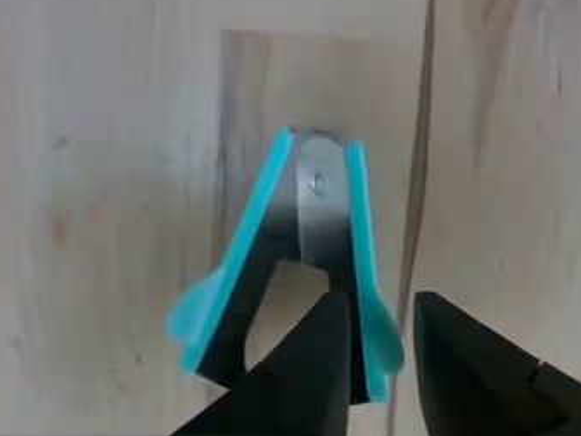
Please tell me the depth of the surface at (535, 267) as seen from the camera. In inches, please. 5.0
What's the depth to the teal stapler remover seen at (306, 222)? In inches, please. 4.4
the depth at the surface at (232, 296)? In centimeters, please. 11.3
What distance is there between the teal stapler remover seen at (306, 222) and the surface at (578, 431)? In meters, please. 0.066
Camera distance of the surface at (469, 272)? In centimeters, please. 12.9
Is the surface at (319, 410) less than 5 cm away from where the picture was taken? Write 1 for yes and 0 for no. 0
